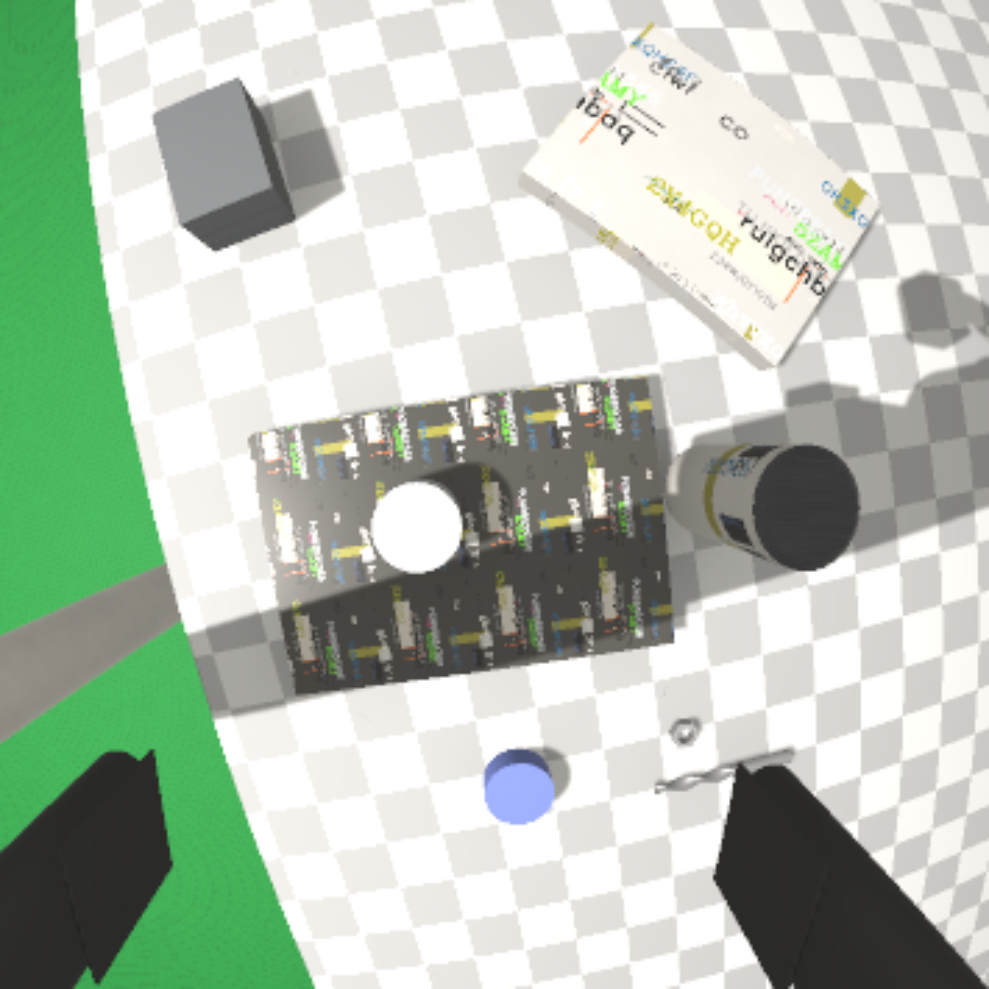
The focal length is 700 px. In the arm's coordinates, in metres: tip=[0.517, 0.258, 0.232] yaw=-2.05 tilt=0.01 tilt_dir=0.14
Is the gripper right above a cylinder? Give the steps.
Cylinder: pixel (416, 525)
Spot straight below the gripper: (451, 559)
Gap right in the image ≈ -0.016 m
Gap up in the image ≈ 0.023 m
Image right, in the arm's axes = (cos(yaw), sin(yaw)) = (cos(-2.05), sin(-2.05)) = (-0.461, -0.887)
Image up, in the arm's axes = (-sin(yaw), cos(yaw)) = (0.887, -0.461)
Move = gap right × image right + gap up × image up = -0.016 × (-0.461, -0.887) + 0.023 × (0.887, -0.461) = (0.028, 0.004) m
New position = tip + move = (0.517, 0.258) + (0.028, 0.004) = (0.545, 0.262) m
Length of the move = √(0.028² + 0.004²) = 0.028 m
Lined up (within 0.02 m)? 0.028 ≥ 0.02, so no
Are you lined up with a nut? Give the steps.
Nut: pixel (681, 725)
Spot straight below the gripper: (451, 559)
Gap right in the image ≈ 0.145 m
Gap up in the image ≈ -0.102 m
Image right, in the arm's axes = (cos(yaw), sin(yaw)) = (cos(-2.05), sin(-2.05)) = (-0.461, -0.887)
Image up, in the arm's axes = (-sin(yaw), cos(yaw)) = (0.887, -0.461)
Move = gap right × image right + gap up × image up = 0.145 × (-0.461, -0.887) + (-0.102) × (0.887, -0.461) = (-0.157, -0.082) m
New position = tip + move = (0.517, 0.258) + (-0.157, -0.082) = (0.360, 0.176) m
Length of the move = √((-0.157)² + (-0.082)²) = 0.177 m
Lined up (within 0.02 m)? 0.177 ≥ 0.02, so no
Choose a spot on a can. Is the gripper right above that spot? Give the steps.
Can: pixel (767, 500)
Spot straight below the gripper: (451, 559)
Gap right in the image ≈ 0.125 m
Gap up in the image ≈ 0.045 m
Image right, in the arm's axes = (cos(yaw), sin(yaw)) = (cos(-2.05), sin(-2.05)) = (-0.461, -0.887)
Image up, in the arm's axes = (-sin(yaw), cos(yaw)) = (0.887, -0.461)
Move = gap right × image right + gap up × image up = 0.125 × (-0.461, -0.887) + 0.045 × (0.887, -0.461) = (-0.018, -0.132) m
New position = tip + move = (0.517, 0.258) + (-0.018, -0.132) = (0.499, 0.126) m
Length of the move = √((-0.018)² + (-0.132)²) = 0.133 m
Lined up (within 0.02 m)? 0.133 ≥ 0.02, so no
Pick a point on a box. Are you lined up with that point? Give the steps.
Box: pixel (703, 193)
Spot straight below the gripper: (451, 559)
Gap right in the image ≈ 0.138 m
Gap up in the image ≈ 0.214 m
Image right, in the arm's axes = (cos(yaw), sin(yaw)) = (cos(-2.05), sin(-2.05)) = (-0.461, -0.887)
Image up, in the arm's axes = (-sin(yaw), cos(yaw)) = (0.887, -0.461)
Move = gap right × image right + gap up × image up = 0.138 × (-0.461, -0.887) + 0.214 × (0.887, -0.461) = (0.126, -0.221) m
New position = tip + move = (0.517, 0.258) + (0.126, -0.221) = (0.643, 0.037) m
Length of the move = √(0.126² + (-0.221)²) = 0.254 m
Lined up (within 0.02 m)? 0.254 ≥ 0.02, so no
